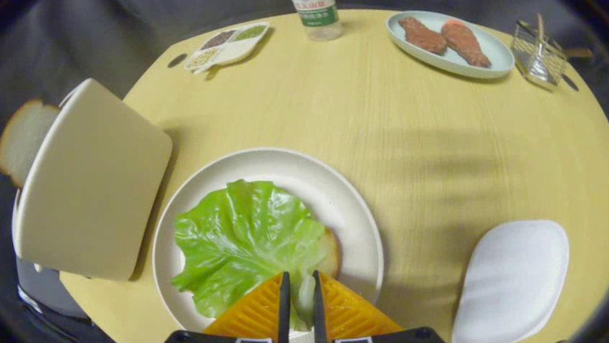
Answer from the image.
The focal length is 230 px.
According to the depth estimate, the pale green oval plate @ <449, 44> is 26 cm from the camera.
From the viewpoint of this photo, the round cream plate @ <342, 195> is 18 cm away.
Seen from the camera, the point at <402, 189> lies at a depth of 20 cm.
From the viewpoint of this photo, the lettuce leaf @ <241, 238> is 17 cm away.
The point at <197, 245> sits 17 cm from the camera.
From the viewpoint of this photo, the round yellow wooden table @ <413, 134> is 22 cm away.
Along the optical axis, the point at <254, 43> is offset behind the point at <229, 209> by 17 cm.
